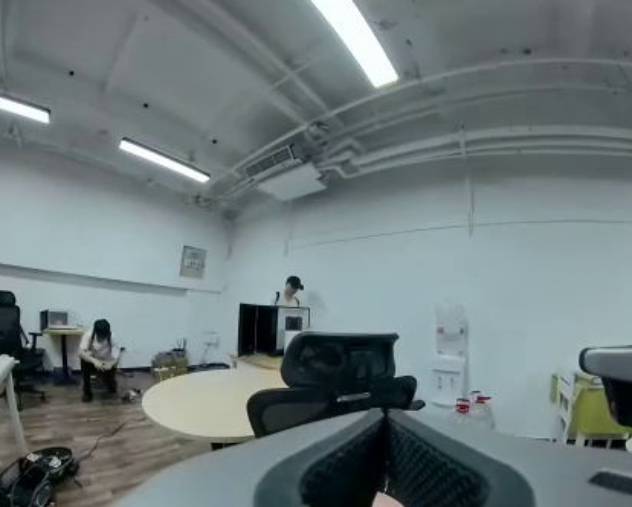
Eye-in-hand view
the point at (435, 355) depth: 170.5 cm.
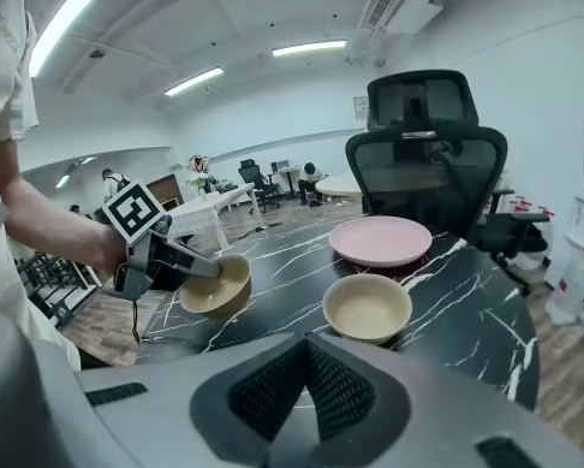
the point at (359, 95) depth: 350.5 cm.
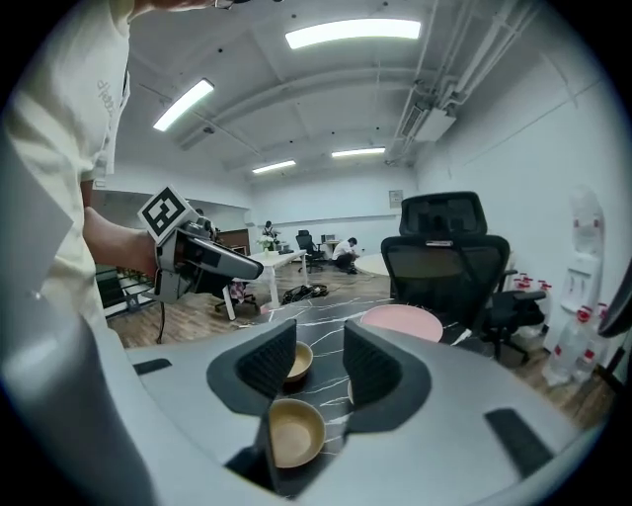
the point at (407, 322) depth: 42.5 cm.
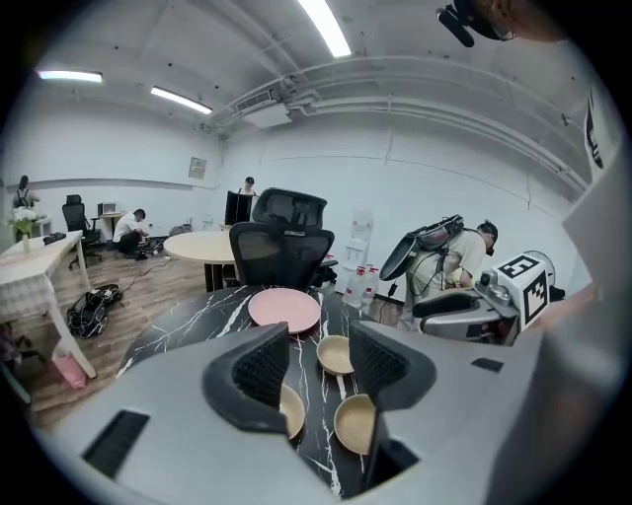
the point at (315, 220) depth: 72.9 cm.
